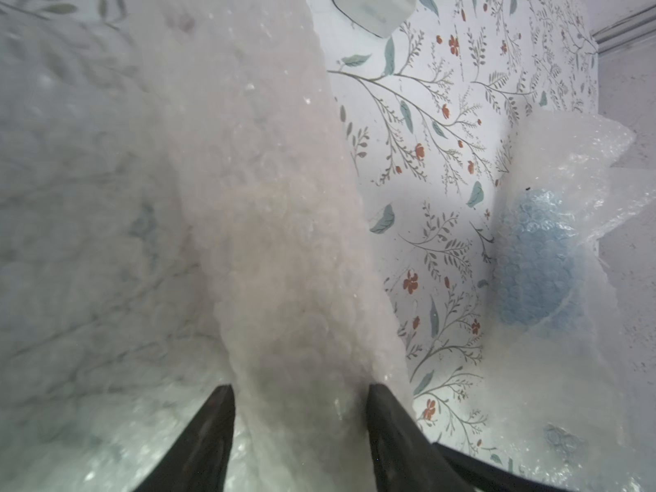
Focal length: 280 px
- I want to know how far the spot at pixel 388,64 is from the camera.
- 19.0 centimeters
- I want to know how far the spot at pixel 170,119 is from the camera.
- 10.7 centimeters
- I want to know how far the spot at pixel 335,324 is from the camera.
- 10.1 centimeters
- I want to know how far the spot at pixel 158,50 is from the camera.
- 10.6 centimeters
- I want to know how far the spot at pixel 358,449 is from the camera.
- 9.7 centimeters
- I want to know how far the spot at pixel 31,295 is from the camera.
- 8.3 centimeters
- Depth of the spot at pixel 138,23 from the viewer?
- 10.2 centimeters
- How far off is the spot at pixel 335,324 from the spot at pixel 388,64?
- 17.2 centimeters
